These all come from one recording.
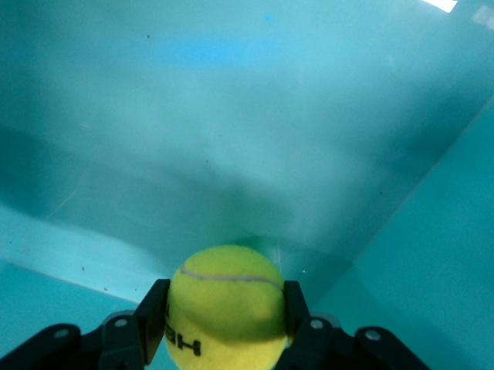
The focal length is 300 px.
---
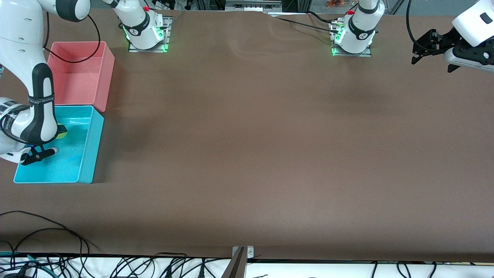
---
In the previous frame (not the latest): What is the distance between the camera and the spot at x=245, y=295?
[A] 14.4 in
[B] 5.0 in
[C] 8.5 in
[B]
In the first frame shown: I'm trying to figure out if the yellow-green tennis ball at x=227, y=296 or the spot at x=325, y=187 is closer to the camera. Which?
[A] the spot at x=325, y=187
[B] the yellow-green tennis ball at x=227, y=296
[B]
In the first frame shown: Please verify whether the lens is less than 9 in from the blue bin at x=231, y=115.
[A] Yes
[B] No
[A]
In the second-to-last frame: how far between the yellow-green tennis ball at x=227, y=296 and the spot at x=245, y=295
0.3 in
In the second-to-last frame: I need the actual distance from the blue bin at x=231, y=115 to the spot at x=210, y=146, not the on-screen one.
0.8 in
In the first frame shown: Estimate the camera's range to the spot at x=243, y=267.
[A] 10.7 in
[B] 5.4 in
[B]
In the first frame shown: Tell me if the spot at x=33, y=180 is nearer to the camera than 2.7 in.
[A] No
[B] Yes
[A]
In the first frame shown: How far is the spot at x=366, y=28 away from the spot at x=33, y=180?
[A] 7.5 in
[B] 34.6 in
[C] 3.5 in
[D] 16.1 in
[A]
